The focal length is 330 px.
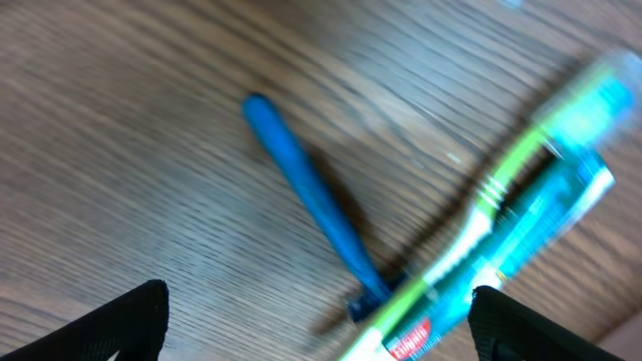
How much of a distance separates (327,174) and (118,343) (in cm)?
9.2

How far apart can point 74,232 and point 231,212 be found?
0.237 feet

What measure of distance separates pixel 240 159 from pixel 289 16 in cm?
5.9

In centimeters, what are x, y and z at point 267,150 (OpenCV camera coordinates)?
(-2.3, -1.3, 13.6)

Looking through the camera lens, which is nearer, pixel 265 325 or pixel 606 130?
pixel 606 130

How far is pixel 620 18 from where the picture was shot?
122 millimetres

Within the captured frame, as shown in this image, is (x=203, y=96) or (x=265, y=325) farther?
(x=265, y=325)

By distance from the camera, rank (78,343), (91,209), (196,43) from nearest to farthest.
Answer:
(78,343)
(196,43)
(91,209)

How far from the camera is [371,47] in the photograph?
0.404 feet

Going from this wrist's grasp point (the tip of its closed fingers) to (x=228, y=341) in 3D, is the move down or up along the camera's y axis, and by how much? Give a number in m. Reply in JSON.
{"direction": "down", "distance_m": 0.051}

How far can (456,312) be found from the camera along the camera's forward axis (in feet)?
0.473

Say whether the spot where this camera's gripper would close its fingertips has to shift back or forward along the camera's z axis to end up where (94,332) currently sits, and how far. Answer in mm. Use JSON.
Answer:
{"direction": "back", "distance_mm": 30}

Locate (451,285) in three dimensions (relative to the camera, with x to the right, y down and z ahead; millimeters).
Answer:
(56, 45, 141)

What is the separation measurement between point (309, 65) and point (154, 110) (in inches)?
2.51

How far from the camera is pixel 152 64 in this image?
0.403ft

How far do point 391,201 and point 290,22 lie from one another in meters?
0.084

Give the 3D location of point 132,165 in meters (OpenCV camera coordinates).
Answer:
(-0.080, -0.007, 0.136)

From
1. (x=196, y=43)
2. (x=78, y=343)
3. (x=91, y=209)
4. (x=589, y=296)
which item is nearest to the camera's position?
(x=78, y=343)

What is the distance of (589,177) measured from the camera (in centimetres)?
13.6

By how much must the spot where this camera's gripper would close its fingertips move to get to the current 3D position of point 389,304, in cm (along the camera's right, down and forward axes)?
(3.1, 2.1, 4.9)

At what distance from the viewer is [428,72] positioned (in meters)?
0.127

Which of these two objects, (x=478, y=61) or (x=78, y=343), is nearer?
(x=78, y=343)

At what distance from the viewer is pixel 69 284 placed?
0.512 feet

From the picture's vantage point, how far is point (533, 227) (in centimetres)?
13.5

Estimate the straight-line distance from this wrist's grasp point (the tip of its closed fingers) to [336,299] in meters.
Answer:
0.074

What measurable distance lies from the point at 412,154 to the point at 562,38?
0.071 metres

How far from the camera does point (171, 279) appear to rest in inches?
6.16
